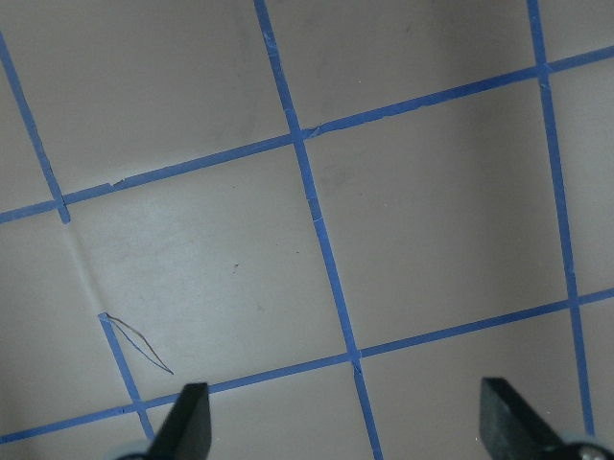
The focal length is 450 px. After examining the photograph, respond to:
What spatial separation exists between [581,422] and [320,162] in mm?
418

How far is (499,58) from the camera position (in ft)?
1.361

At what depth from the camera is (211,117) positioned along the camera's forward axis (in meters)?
0.427

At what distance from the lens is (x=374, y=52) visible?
0.414 m

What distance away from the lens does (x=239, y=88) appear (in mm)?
421

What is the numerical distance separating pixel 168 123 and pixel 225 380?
11.01 inches

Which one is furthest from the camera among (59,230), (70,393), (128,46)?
(70,393)

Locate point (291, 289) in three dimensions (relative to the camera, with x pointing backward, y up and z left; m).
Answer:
(-0.467, -0.063, 0.019)

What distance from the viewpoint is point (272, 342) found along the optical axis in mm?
481

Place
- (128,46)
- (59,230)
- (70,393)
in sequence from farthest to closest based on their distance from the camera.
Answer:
(70,393)
(59,230)
(128,46)

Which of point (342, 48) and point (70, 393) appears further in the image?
point (70, 393)

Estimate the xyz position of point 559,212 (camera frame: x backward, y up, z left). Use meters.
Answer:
(-0.448, 0.018, -0.252)

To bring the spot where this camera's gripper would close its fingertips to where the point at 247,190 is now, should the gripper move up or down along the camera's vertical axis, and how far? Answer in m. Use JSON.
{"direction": "up", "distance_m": 0.097}

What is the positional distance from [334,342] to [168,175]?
24.4 cm

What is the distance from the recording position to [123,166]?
43.8 cm

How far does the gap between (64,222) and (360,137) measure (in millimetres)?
308

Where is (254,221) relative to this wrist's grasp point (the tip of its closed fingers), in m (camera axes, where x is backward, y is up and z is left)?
(-0.290, 0.066, 0.067)

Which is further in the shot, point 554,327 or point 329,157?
point 554,327

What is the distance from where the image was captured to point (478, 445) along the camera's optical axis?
1.675 feet

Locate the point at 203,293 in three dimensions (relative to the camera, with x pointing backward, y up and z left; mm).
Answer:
(-468, -67, 110)

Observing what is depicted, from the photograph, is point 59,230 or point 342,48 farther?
point 59,230

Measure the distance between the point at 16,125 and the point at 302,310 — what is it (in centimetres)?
33.5

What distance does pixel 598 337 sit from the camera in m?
0.480

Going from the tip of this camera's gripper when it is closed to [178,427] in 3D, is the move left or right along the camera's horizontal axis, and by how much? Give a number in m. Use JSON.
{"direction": "left", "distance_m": 0.046}

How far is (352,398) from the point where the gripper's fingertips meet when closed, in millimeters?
362

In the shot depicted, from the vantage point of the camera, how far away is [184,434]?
116mm

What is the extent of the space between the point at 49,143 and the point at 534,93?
18.45 inches
